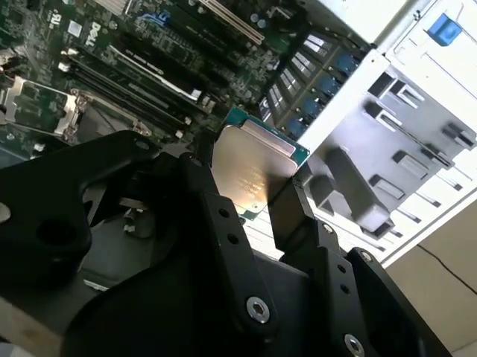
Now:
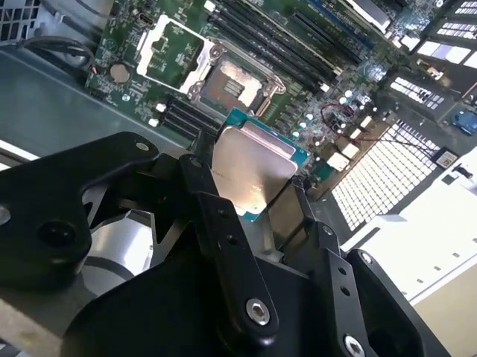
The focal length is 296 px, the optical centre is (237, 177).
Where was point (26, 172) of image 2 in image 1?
on the gripper
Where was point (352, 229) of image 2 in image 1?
hidden
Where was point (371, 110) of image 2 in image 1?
hidden
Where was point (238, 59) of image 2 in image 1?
[103, 107]
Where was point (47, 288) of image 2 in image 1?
on the gripper
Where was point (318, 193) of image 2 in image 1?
hidden
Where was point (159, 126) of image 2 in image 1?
hidden
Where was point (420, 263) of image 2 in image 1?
hidden
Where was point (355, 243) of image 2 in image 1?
hidden
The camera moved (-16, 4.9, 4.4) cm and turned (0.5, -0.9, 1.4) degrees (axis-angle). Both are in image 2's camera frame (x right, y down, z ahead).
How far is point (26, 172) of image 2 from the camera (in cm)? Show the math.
Match in image 1: it moves with the camera, so can't triangulate
Depth by eye ≈ 7.1 cm
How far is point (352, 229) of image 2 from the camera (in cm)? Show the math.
Match in image 1: hidden, so can't triangulate
Depth by eye ≈ 29.4 cm
